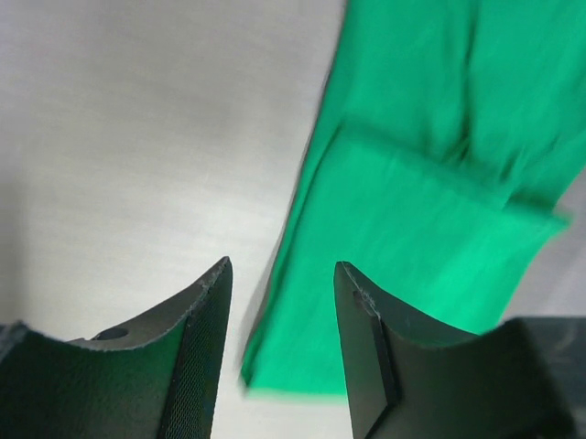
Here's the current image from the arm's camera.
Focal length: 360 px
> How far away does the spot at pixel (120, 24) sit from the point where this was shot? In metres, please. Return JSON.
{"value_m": 0.172}
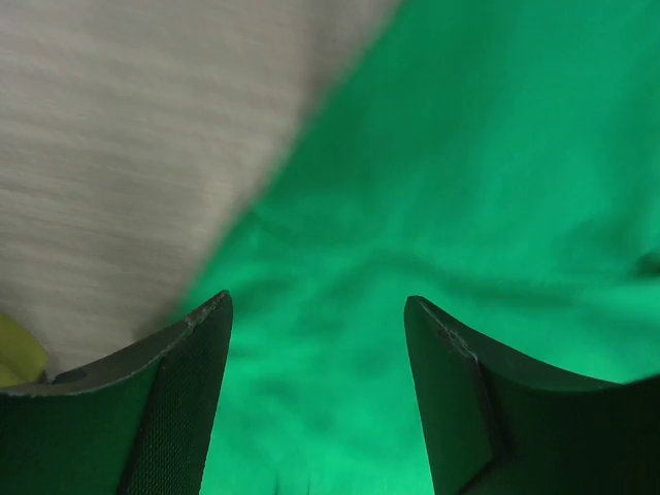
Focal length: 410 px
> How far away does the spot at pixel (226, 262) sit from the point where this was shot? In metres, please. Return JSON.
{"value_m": 0.197}
